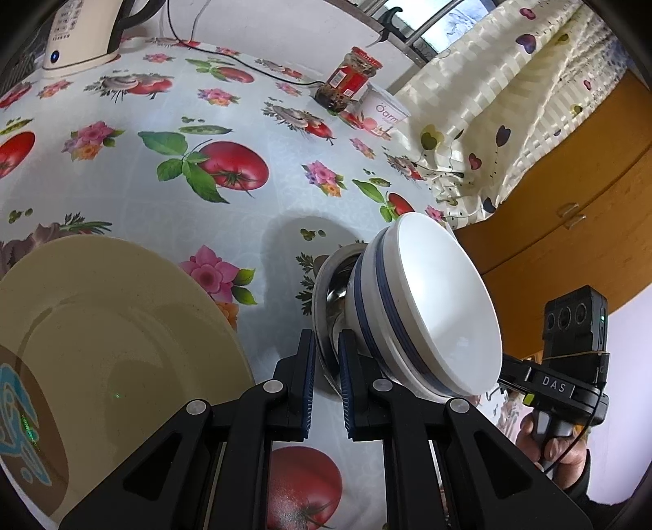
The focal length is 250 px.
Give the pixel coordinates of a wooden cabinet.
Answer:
(571, 183)

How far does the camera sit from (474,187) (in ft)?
1.969

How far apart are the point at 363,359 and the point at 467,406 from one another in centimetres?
4.5

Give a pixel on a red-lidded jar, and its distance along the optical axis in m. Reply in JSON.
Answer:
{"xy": [350, 77], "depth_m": 0.338}

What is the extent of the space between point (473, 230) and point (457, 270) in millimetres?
974

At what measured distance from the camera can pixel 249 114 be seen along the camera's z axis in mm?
247

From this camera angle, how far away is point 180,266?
5.26 inches

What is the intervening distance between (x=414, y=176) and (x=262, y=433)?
50.4 centimetres

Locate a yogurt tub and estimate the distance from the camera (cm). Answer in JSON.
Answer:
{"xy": [385, 111], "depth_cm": 41.1}

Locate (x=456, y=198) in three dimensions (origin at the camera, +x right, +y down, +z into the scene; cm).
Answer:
(37.0, -21.2, 61.2)

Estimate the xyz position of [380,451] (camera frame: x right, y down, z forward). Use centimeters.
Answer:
(4.2, 13.1, 14.9)

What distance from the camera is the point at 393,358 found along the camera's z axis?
0.101m

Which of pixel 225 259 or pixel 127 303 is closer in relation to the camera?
pixel 127 303

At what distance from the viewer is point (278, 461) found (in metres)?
0.112

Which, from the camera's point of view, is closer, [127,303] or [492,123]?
[127,303]

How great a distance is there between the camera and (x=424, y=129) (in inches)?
21.49

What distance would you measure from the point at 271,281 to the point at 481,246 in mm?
1036

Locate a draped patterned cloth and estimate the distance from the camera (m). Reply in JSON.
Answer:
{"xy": [489, 102], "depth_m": 0.420}

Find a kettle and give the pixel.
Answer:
(77, 32)

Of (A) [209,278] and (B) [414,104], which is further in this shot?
(B) [414,104]

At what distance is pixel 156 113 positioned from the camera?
16.8cm

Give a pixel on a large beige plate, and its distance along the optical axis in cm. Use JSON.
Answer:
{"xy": [114, 326], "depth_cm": 8.0}

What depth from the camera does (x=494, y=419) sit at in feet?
0.833
